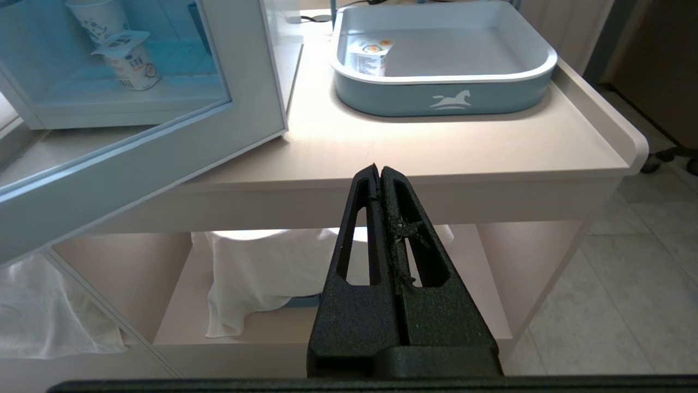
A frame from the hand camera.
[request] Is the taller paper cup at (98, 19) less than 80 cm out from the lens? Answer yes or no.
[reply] Yes
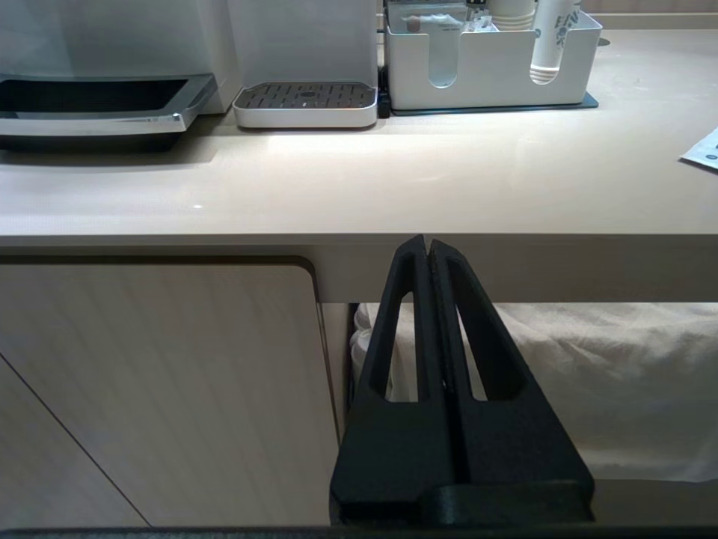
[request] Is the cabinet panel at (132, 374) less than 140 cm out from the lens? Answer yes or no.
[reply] Yes
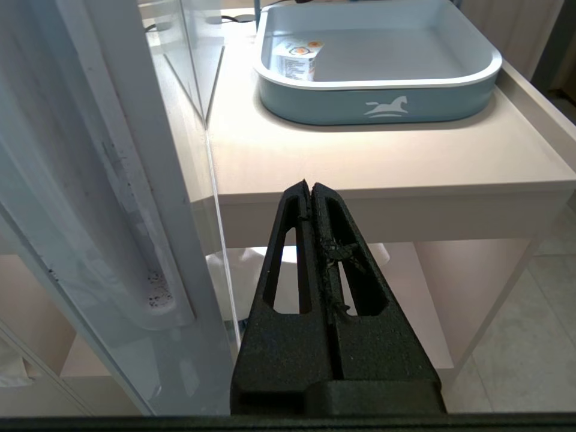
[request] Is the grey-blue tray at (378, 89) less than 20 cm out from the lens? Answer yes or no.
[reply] No
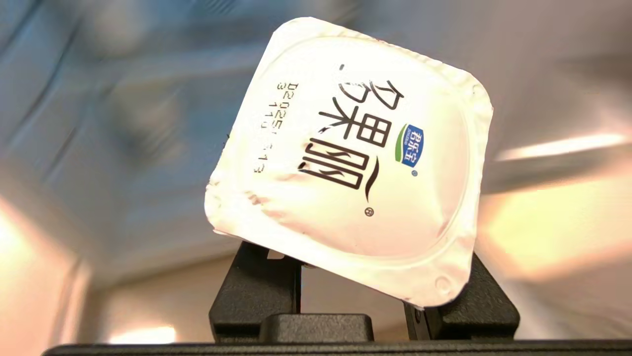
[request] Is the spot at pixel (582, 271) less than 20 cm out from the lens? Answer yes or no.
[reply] No
